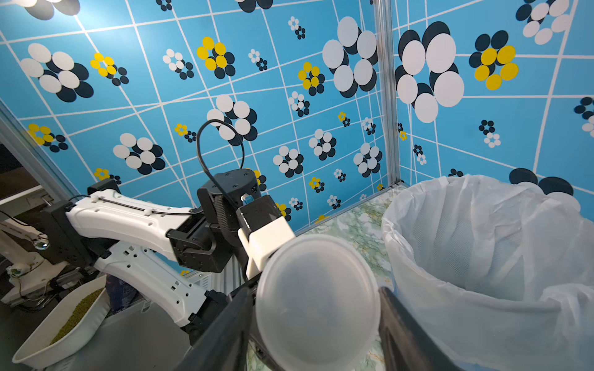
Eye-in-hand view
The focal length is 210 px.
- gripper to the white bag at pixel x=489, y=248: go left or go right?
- Right.
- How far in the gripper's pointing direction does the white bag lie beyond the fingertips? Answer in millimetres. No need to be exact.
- About 230 millimeters.
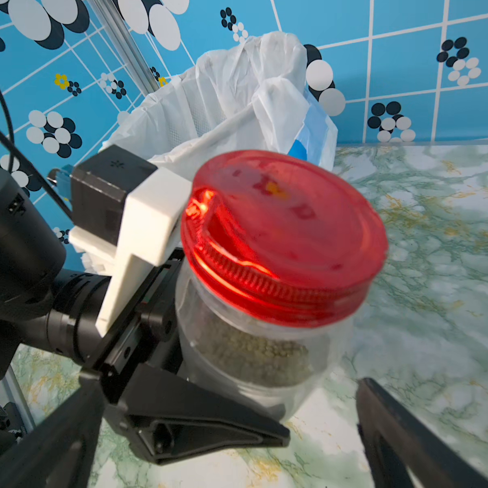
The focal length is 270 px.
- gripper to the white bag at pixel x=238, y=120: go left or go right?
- Right.
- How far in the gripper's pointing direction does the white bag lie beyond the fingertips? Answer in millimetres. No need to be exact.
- About 168 millimeters.
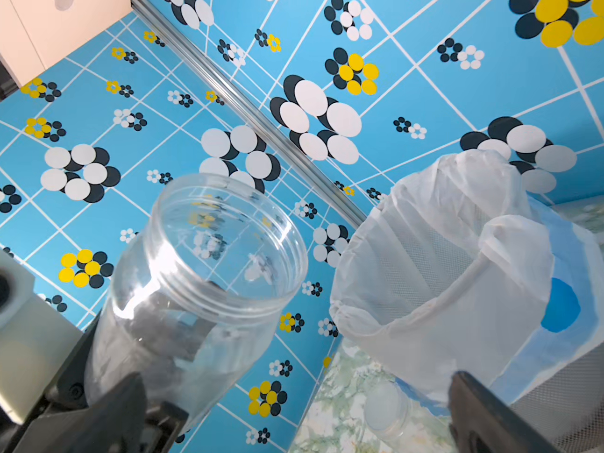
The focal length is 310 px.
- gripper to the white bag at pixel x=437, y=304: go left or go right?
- Right.
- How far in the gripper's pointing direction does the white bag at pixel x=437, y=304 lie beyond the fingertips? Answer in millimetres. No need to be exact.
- About 130 millimeters.
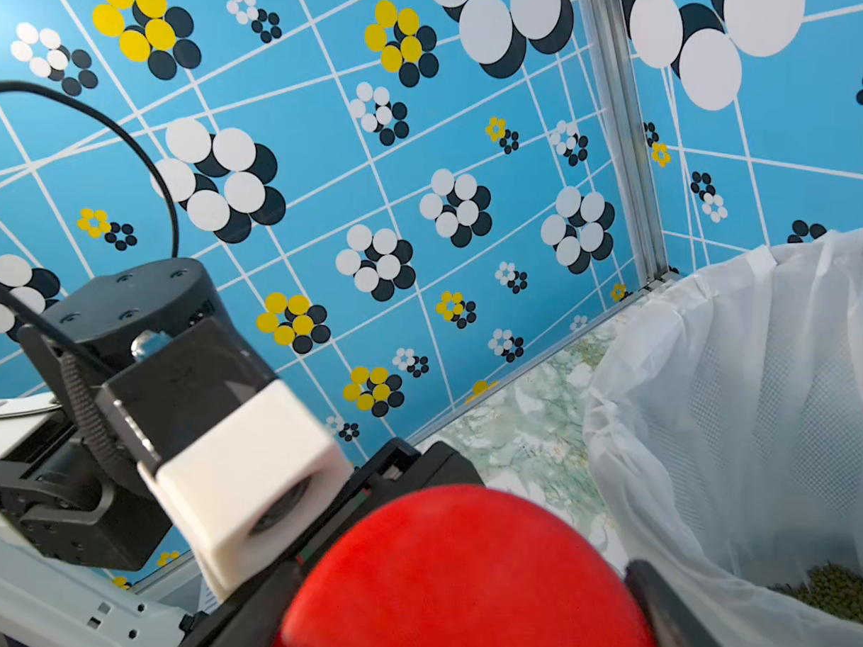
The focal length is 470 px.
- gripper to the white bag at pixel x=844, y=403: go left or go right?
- Right.
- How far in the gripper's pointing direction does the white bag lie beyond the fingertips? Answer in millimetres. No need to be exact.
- About 207 millimeters.
